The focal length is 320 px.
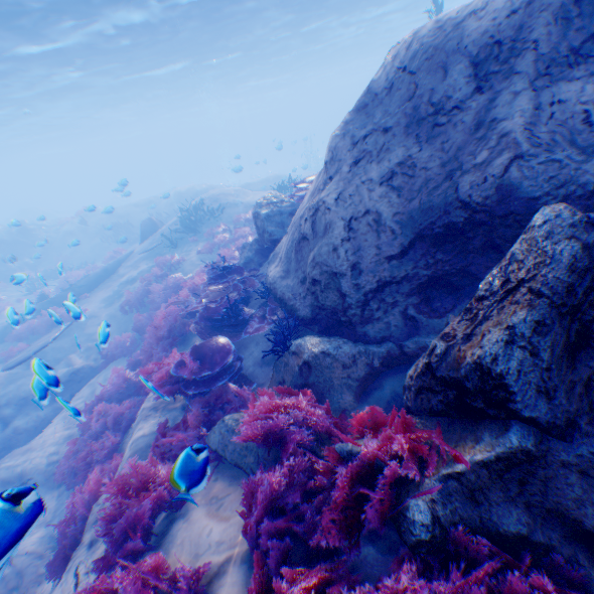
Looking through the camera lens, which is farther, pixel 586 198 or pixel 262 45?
pixel 262 45

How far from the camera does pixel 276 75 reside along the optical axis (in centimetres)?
4532

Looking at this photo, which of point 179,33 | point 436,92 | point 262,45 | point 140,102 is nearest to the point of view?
point 436,92

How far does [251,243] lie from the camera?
9762mm

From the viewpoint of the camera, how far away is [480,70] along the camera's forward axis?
4.10 m

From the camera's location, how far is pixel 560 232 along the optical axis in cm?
245

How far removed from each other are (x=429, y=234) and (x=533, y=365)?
8.32 feet

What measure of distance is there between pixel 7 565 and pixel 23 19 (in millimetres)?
22257

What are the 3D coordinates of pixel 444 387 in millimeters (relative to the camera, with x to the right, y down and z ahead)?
(1377, 838, 3008)

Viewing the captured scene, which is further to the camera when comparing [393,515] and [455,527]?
[393,515]

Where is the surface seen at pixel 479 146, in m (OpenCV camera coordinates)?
(2.22, -1.83, 3.87)

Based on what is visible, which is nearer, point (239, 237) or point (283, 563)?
point (283, 563)

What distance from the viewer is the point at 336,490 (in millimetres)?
2709

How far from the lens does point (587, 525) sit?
2315 mm

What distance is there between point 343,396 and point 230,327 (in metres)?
3.52

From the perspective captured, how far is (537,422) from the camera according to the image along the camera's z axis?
7.92 feet

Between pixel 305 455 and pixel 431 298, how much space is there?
2891mm

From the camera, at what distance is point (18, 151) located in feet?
178

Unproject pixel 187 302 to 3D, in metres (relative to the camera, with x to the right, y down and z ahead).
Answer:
(-3.13, 0.15, 9.25)

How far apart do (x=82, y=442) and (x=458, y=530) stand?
830cm

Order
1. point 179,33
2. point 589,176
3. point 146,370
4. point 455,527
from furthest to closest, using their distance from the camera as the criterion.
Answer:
1. point 179,33
2. point 146,370
3. point 589,176
4. point 455,527

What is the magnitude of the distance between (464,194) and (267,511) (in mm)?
4100

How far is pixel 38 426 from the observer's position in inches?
428
